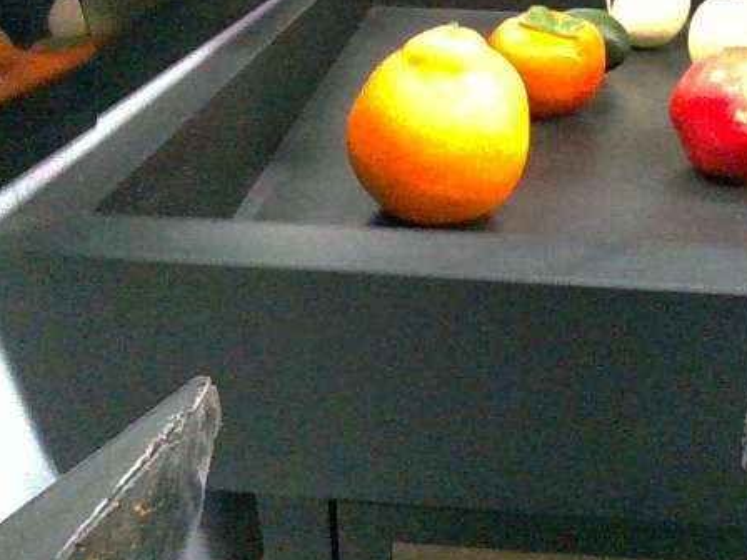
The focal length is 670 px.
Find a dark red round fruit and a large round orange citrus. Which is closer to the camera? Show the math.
Dark red round fruit: pixel (742, 110), depth ≈ 35.0 cm
Large round orange citrus: pixel (441, 125), depth ≈ 28.0 cm
Compare the depths: 28.0 < 35.0
Closer to the camera: large round orange citrus
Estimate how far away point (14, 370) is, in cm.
19.5
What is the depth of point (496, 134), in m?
0.289
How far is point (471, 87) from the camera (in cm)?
28.6
